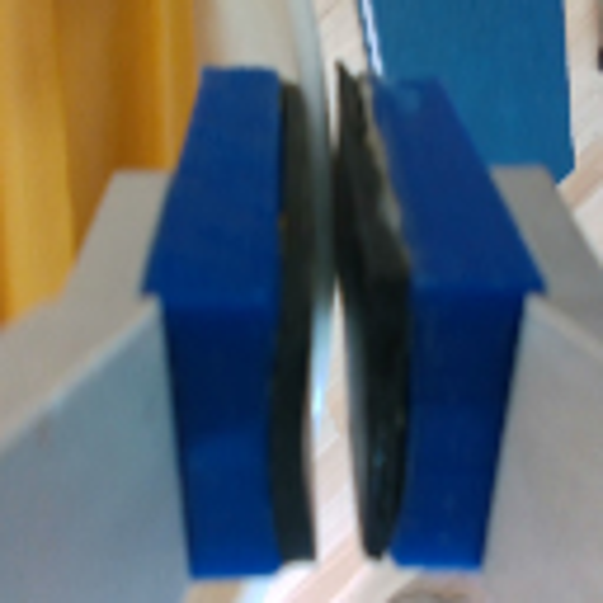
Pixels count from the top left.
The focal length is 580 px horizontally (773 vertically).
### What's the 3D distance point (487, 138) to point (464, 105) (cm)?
3 centimeters

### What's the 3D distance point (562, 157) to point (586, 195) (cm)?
4 centimeters

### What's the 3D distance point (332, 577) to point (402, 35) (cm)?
33 centimeters

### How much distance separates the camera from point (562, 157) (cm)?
46 centimeters

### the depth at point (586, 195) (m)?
0.48 meters

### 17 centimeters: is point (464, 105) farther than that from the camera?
yes

